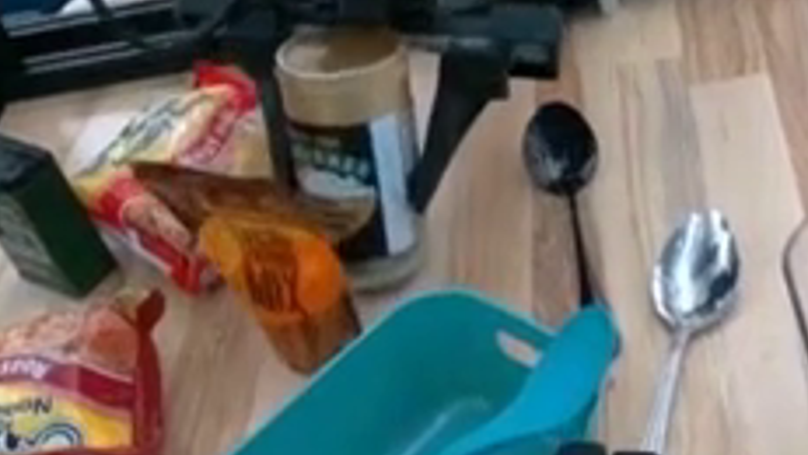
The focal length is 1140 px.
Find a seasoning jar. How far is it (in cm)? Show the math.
Pixel: (341, 68)
Edge pixels: (338, 31), (367, 288)
Size in the image = sqrt((367 - 338)^2 + (288 - 31)^2) = 259 px
Physical size: about 12.2 cm
Distance from the camera = focal length * physical size / size in the image = 1140 * 12.2 / 259 = 53.7 cm
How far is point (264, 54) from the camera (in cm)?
52.5
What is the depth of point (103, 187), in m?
0.59
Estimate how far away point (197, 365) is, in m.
0.55
